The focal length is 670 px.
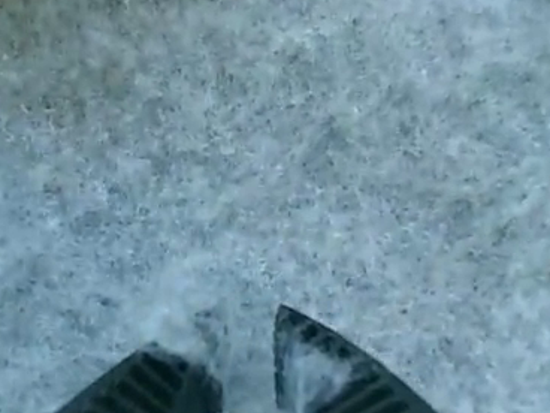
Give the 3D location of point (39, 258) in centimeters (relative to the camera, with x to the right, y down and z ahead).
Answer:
(-4.8, 1.0, 13.5)

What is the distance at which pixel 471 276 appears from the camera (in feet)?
0.431

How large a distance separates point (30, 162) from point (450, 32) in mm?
88

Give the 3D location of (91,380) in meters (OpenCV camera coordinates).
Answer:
(-0.037, 0.035, 0.132)

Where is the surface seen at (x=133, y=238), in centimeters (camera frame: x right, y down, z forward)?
(-2.8, 0.6, 13.4)

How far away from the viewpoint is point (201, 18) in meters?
0.138

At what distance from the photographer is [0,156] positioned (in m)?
0.137

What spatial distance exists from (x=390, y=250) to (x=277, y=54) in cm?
4.5

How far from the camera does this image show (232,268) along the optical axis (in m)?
0.133

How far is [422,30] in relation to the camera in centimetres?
13.6

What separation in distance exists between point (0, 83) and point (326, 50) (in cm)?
6.7

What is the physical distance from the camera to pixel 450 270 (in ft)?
0.432

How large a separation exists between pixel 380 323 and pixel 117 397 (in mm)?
53

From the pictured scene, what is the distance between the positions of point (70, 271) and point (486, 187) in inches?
3.30

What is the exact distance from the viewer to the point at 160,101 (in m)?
0.136

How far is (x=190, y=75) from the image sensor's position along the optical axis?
13.7 cm

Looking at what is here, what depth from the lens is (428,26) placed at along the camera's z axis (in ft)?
0.446

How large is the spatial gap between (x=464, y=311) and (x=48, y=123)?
0.091 m
